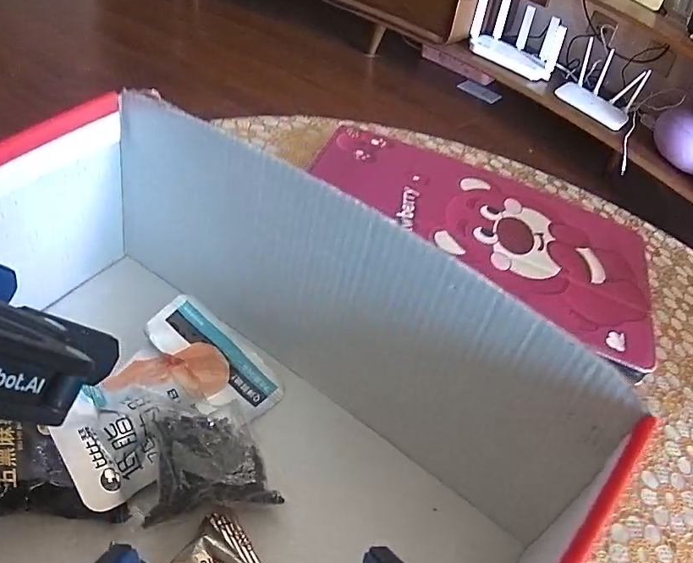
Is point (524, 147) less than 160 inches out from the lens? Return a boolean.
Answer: True
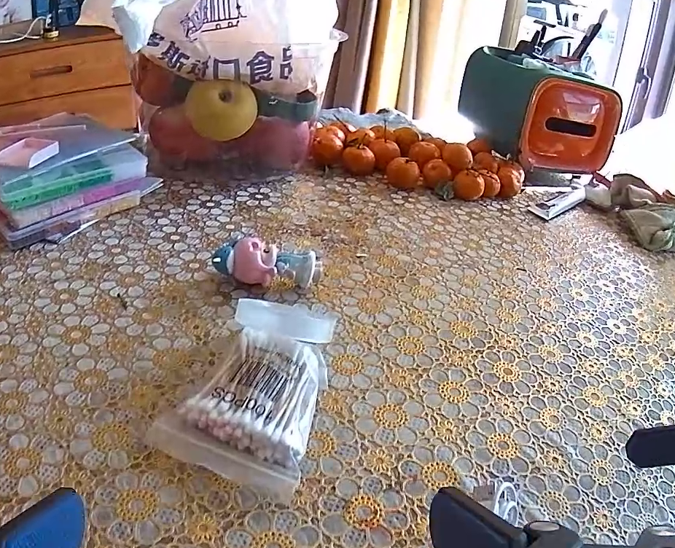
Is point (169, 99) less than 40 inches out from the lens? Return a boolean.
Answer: True
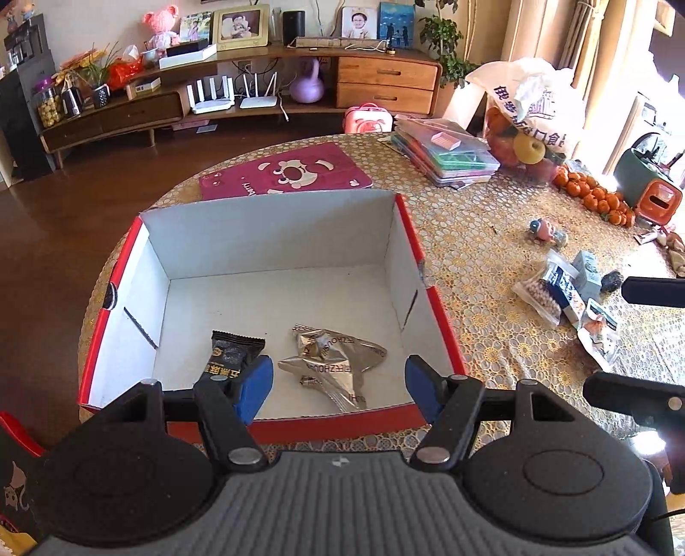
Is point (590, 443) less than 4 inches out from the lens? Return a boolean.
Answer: True
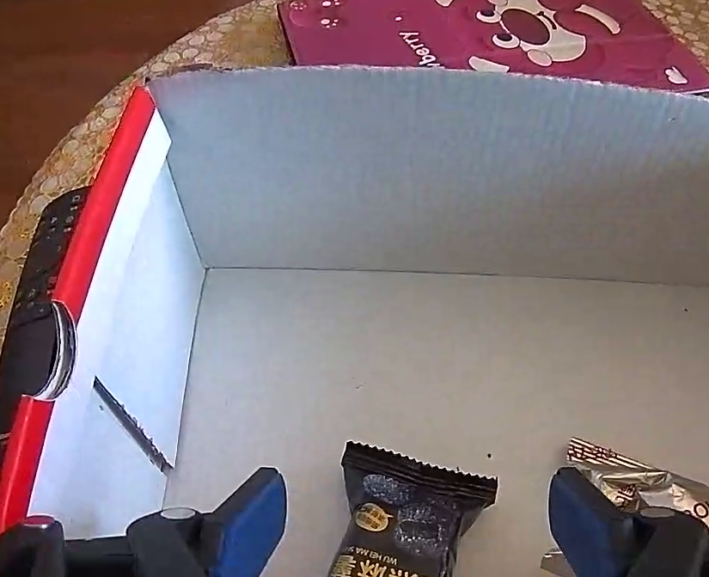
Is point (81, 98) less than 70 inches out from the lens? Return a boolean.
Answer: True
